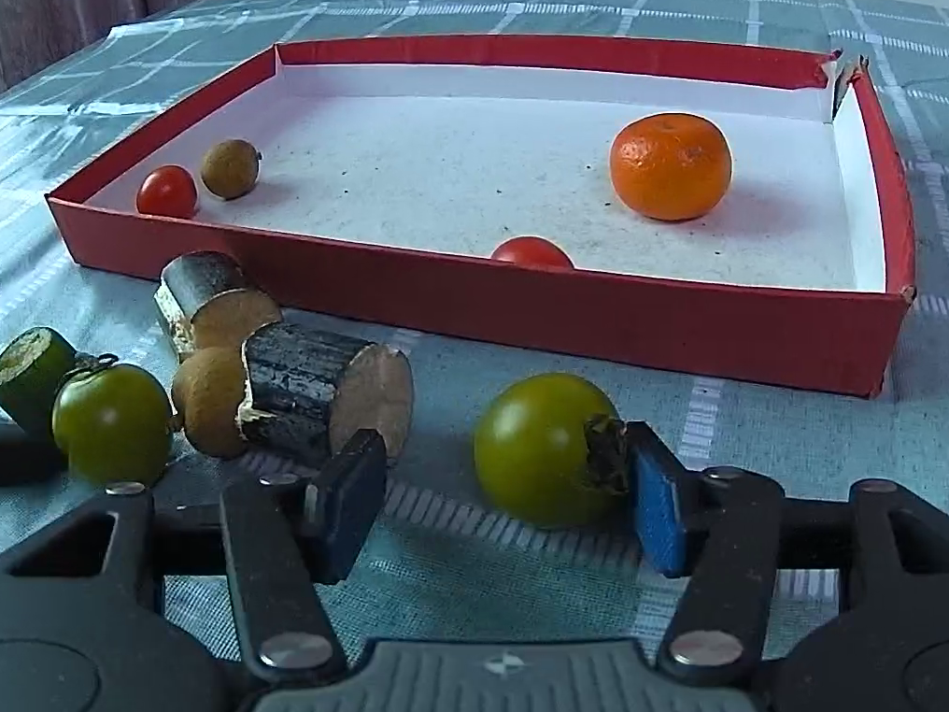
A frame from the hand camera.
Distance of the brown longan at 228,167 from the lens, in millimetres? Estimated at 288 millimetres.
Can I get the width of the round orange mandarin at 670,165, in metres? 0.045 metres
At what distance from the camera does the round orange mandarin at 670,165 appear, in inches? I'd estimate 9.4 inches.
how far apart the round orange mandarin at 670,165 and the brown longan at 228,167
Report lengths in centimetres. Close to 18.6 centimetres.
